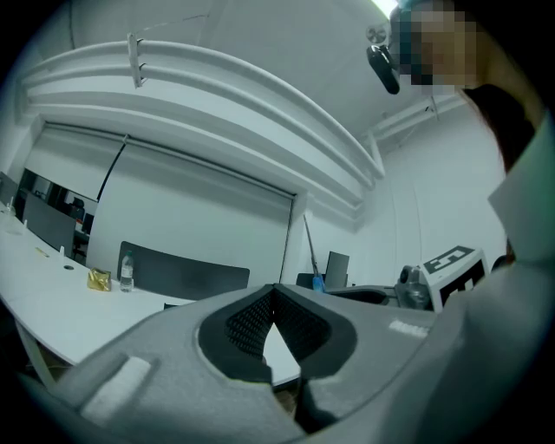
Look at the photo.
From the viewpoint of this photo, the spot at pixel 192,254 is 0.9 m away.
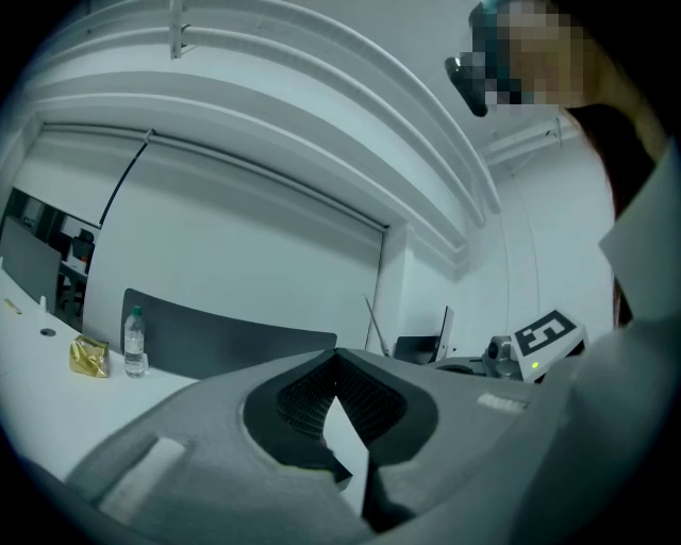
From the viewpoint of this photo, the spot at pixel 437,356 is 0.7 m away.
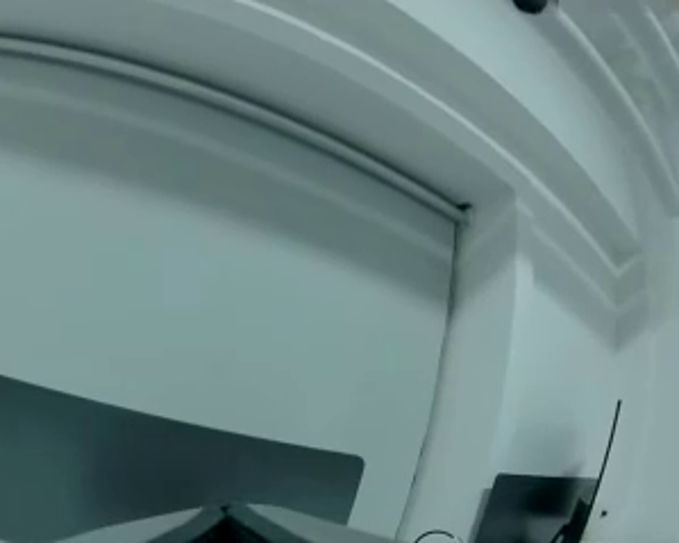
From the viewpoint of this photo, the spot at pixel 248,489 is 0.4 m away.
